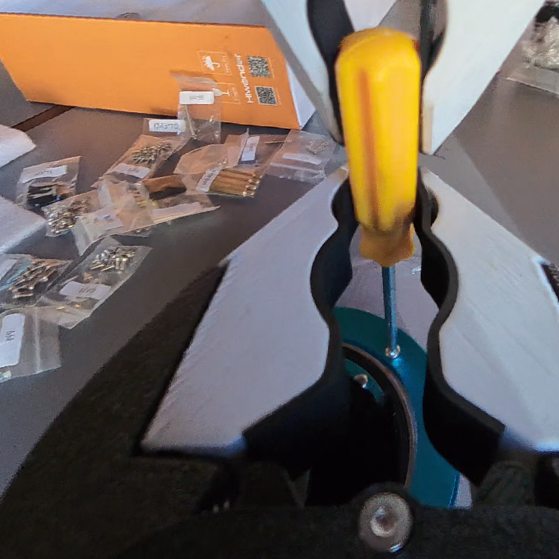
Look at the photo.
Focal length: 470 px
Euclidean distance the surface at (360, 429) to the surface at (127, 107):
15.0 inches.
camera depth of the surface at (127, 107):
17.9 inches.
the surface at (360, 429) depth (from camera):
7.3 inches.
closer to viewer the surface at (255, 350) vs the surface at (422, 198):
The surface at (255, 350).
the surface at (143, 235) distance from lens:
13.5 inches.
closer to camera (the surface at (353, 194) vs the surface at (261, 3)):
The surface at (261, 3).
